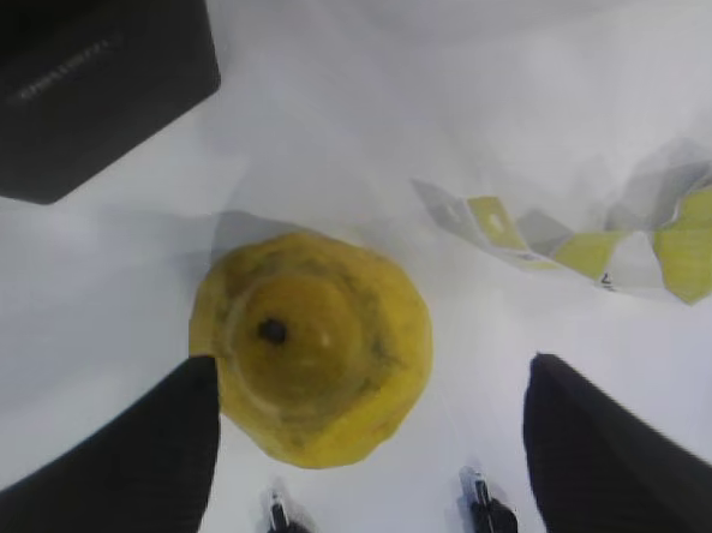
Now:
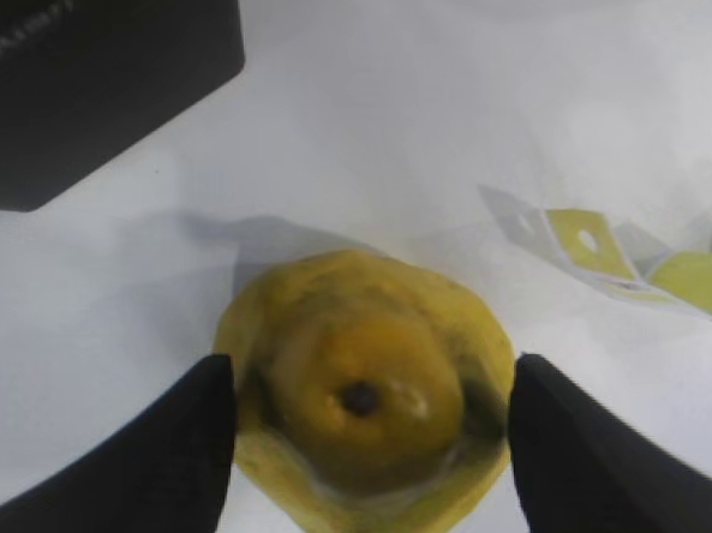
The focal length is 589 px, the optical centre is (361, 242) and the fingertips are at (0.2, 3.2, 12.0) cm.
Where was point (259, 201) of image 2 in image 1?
[230, 196]
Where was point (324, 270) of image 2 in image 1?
[274, 248]
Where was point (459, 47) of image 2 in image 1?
[392, 67]
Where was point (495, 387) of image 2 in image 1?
[400, 334]
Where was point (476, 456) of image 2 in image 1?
[380, 384]
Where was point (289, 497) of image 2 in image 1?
[245, 417]
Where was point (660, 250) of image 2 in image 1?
[563, 232]
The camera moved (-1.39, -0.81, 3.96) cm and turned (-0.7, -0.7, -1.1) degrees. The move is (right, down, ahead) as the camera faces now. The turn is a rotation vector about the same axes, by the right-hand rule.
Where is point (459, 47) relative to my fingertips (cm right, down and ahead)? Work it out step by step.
Same point in image 1: (392, 67)
Lens distortion: small
Without the rotation = (392, 67) rotated by (0.7, 0.7, 1.1) degrees = (403, 60)
Shift in x = 403 - 459 = -56 px
Pixels from centre = 403 - 361 = 42 px
Depth = (focal length · move right - pixels from centre · move ahead) / shift = (589 · (-1.39) - 42 · 3.96) / (-56) = (-818.71 - 166.32) / (-56) = -985.03 / (-56) = 17.6 cm
Right of the camera = (x - centre x) · depth / focal length = (459 - 361) · 17.6 / 589 = 2.9 cm
Down from the camera = (y - centre y) · depth / focal length = (47 - 242) · 17.6 / 589 = -5.8 cm
From the fingertips = (right, down, depth) - fingertips = (2.9, -5.8, 17.6) - (0.2, 3.2, 12.0) = (2.7, -9.0, 5.6) cm
Between the fingers? no
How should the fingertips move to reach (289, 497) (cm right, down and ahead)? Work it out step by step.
Same point in image 1: (245, 417)
Lens distortion: small
Without the rotation = (245, 417) rotated by (0.7, 0.7, 1.1) degrees = (250, 407)
Shift in y = 407 - 497 = -90 px
Pixels from centre = 407 - 242 = 165 px
Depth = (focal length · move down - pixels from centre · move ahead) / shift = (589 · (-0.81) - 165 · 3.96) / (-90) = (-477.09 - 653.4) / (-90) = -1130.49 / (-90) = 12.6 cm
Right of the camera = (x - centre x) · depth / focal length = (289 - 361) · 12.6 / 589 = -1.5 cm
Down from the camera = (y - centre y) · depth / focal length = (497 - 242) · 12.6 / 589 = 5.5 cm
From the fingertips = (right, down, depth) - fingertips = (-1.5, 5.5, 12.6) - (0.2, 3.2, 12.0) = (-1.7, 2.3, 0.6) cm
Between the fingers? no
